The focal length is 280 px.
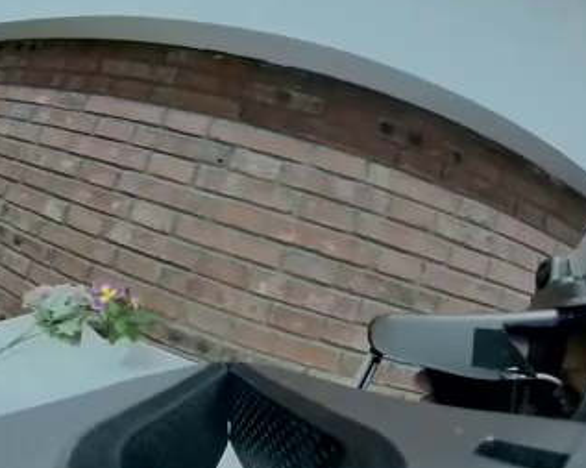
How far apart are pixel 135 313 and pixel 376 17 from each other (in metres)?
0.72

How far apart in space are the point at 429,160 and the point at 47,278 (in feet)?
3.21

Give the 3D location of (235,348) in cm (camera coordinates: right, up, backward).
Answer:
(-11.5, -24.8, -56.5)

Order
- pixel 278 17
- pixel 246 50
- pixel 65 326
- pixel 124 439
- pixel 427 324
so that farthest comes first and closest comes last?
pixel 246 50 > pixel 278 17 > pixel 65 326 > pixel 427 324 > pixel 124 439

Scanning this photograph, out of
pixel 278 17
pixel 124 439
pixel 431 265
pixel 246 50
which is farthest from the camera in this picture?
pixel 431 265

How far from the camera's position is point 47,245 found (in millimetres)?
521

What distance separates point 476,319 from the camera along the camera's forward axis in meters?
0.13

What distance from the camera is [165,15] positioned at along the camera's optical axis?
0.44 meters

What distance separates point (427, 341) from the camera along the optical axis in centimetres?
14.6

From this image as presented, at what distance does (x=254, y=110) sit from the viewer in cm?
60.1

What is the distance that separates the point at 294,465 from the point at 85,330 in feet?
1.53

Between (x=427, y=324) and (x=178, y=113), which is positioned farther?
(x=178, y=113)

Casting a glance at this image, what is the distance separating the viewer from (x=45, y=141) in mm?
534

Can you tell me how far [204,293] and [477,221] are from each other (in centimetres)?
66.0

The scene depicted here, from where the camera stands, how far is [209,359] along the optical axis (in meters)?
0.56

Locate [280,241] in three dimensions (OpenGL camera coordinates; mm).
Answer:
(-27, -16, -590)

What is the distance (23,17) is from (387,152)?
3.347 ft

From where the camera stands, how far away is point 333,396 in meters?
0.09

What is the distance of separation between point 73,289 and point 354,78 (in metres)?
0.72

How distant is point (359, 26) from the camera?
48.4 cm

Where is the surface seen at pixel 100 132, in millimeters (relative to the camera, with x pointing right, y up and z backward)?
(-465, 257, -556)

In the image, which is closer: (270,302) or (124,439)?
(124,439)

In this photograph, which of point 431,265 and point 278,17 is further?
point 431,265
